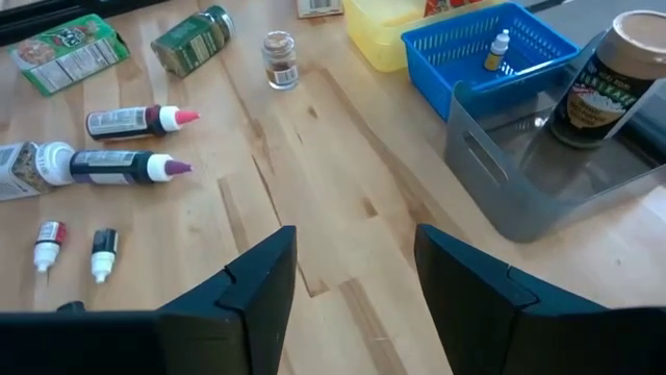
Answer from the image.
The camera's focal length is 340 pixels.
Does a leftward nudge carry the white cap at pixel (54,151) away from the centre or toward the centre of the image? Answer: away from the centre
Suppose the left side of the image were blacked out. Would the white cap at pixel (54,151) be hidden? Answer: yes
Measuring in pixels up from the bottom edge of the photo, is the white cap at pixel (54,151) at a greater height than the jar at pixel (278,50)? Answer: no
